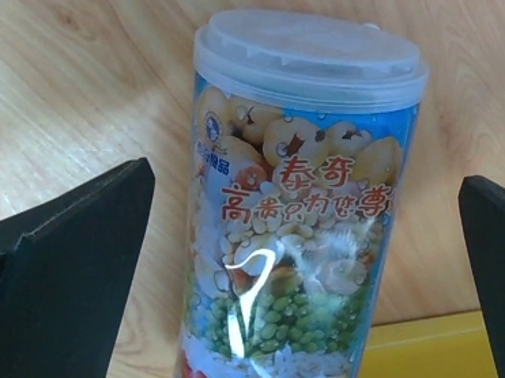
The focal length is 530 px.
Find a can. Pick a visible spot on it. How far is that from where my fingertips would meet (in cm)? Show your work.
Where the fingertips would meet: pixel (303, 182), depth ≈ 14.9 cm
Can: pixel (308, 98), depth ≈ 12.4 cm
Ahead = object depth - fingertip depth = 12.4 - 14.9 = -2.5 cm
Right of the fingertips ≈ 0.1 cm
Down from the fingertips ≈ -2.3 cm
Total distance = √(ahead² + right² + down²) = √((-2.5)² + 0.1² + (-2.3)²) = 3.4 cm
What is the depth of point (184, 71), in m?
0.175
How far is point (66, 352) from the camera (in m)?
0.100
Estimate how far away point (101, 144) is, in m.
0.172
